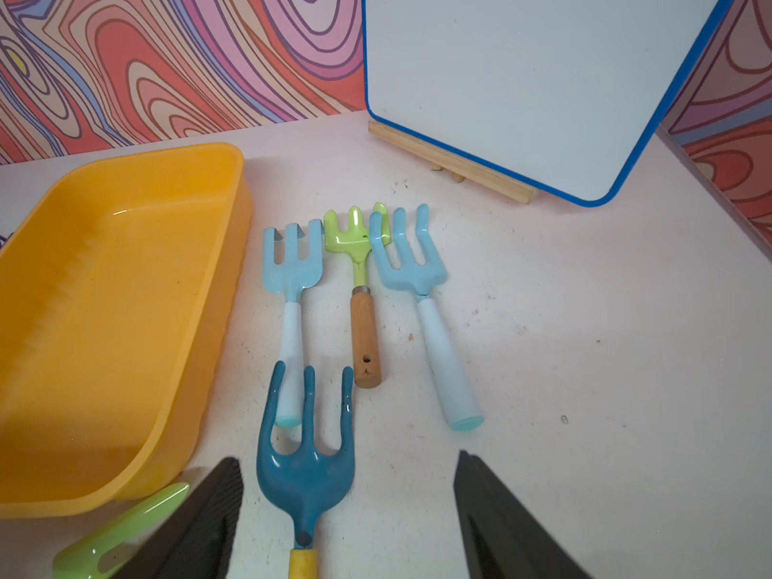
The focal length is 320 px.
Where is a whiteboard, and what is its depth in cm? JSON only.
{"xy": [540, 87], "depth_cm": 26.8}
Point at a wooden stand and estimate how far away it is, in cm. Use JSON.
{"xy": [444, 159], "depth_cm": 36.1}
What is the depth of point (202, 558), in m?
0.072
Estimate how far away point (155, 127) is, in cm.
58.5
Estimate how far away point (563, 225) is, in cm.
33.9
